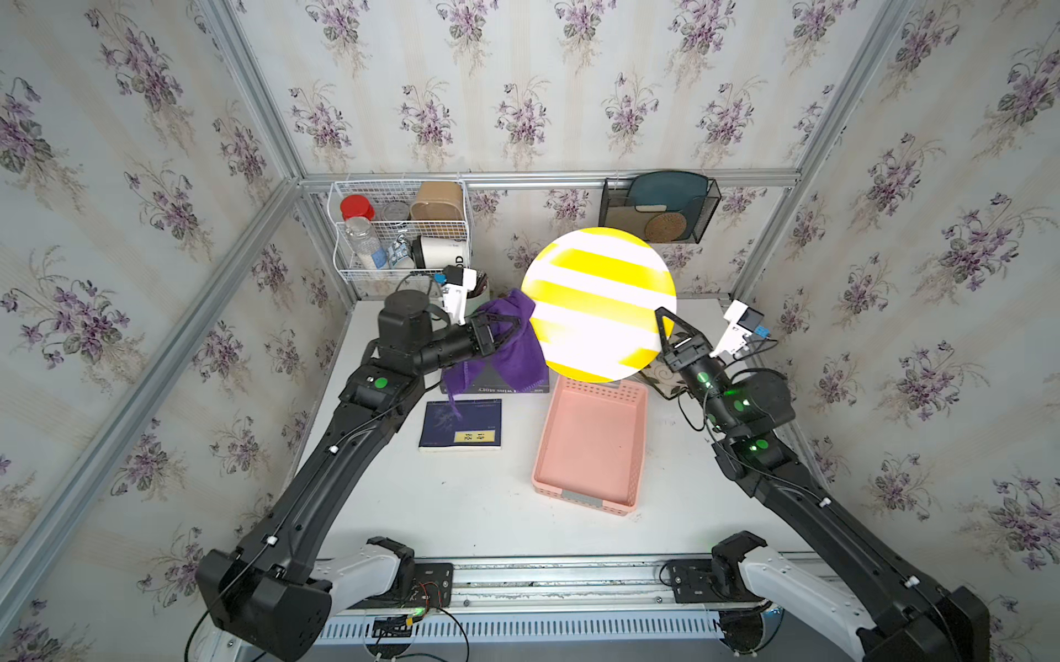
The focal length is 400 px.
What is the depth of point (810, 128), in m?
0.90
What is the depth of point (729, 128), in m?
0.91
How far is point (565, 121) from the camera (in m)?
0.90
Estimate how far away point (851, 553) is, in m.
0.45
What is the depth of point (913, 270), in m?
0.72
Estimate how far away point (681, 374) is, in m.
0.61
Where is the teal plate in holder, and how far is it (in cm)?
(678, 191), 96.6 cm
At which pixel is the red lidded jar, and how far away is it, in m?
(352, 206), 0.937 m
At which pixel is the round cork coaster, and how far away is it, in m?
(663, 227), 0.988 m
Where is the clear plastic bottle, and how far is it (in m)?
(362, 245), 0.933 m
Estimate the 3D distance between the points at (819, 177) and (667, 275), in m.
0.62
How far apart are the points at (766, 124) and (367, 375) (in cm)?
97.4
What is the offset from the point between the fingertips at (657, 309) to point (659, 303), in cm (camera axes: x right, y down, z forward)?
0.1, -1.0, -0.6
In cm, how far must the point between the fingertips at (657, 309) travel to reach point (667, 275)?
5.6
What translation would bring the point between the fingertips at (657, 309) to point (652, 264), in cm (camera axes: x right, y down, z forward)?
-0.8, -7.2, -0.1
